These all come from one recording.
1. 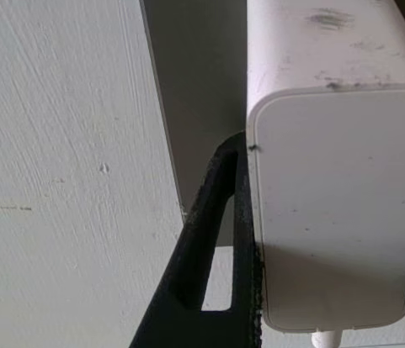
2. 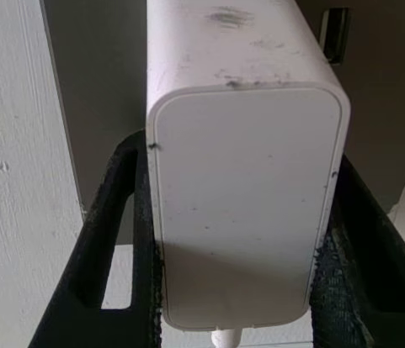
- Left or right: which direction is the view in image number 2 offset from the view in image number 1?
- right
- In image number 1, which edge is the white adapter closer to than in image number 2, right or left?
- right
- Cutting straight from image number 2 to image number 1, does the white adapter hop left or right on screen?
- right
